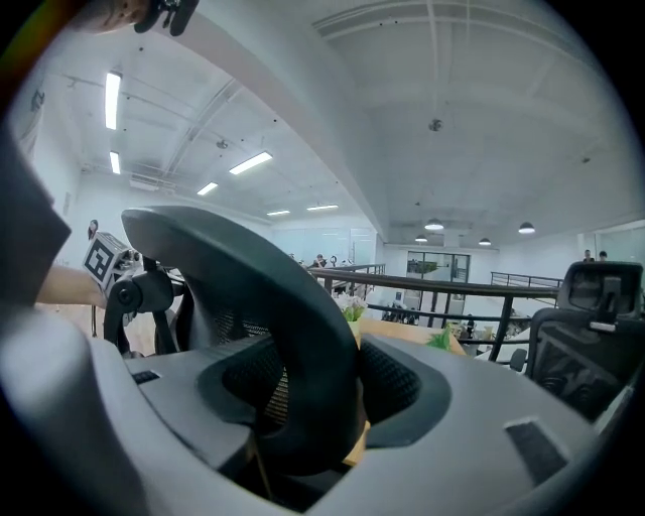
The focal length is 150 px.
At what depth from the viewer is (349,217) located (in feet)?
16.528

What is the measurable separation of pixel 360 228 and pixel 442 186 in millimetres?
2687

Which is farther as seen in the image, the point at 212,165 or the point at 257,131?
the point at 212,165

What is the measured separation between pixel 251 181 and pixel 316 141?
13.173 ft

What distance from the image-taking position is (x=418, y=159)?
244.2cm

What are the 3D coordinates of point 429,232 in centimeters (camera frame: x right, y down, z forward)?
(397.9, -91.2, 490.6)

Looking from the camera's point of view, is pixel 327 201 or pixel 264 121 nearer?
pixel 264 121

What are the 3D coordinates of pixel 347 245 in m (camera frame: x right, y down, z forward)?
(0.828, -0.383, 4.979)

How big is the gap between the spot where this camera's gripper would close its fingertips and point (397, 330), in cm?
80.5

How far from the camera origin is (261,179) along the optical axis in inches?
163.05

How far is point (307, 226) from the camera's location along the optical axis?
5.534 metres

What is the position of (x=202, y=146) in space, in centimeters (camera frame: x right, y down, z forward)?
(-263.9, -242.8, 237.4)

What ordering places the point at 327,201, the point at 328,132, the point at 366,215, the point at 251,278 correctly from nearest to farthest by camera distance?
the point at 251,278 < the point at 328,132 < the point at 366,215 < the point at 327,201

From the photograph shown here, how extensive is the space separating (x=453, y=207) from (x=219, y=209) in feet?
25.841

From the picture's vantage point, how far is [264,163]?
3.356 meters

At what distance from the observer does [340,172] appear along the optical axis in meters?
1.626

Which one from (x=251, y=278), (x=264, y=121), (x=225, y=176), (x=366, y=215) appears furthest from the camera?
(x=225, y=176)

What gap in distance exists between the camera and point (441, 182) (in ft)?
9.474

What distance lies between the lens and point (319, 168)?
11.763 feet

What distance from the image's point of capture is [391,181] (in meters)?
3.371

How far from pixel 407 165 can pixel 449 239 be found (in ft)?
10.454

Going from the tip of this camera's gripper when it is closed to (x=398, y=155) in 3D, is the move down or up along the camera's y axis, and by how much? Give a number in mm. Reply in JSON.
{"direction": "up", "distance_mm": 2042}

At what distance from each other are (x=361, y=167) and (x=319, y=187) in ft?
9.471

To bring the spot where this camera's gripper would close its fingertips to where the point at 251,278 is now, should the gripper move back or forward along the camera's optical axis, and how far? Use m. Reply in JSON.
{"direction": "back", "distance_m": 0.023}

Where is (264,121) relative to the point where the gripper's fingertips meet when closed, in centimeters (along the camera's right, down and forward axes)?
(-98.1, -238.0, 189.5)

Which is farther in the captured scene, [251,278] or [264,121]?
[264,121]

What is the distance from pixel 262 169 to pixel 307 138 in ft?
10.534
